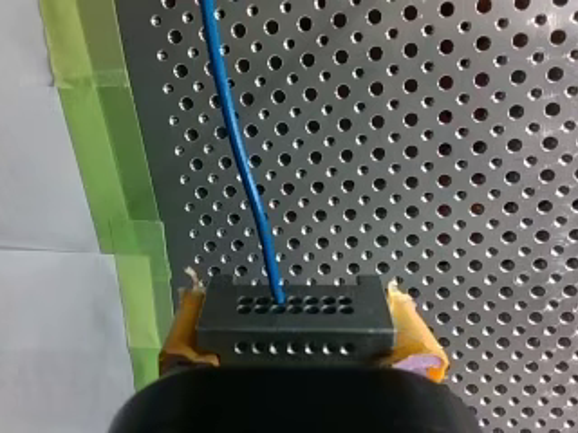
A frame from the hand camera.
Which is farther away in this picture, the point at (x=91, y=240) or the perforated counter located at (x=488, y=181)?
It's the point at (x=91, y=240).

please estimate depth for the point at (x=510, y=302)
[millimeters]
Estimated at 368 millimeters.

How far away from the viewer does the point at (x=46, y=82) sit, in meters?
Its depth is about 0.358 meters.

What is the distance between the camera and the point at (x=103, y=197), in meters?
Its depth is about 0.382 meters.

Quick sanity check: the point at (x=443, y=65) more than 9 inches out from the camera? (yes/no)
yes

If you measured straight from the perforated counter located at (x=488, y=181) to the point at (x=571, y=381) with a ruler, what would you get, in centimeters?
Best guess: 16.4 centimeters.

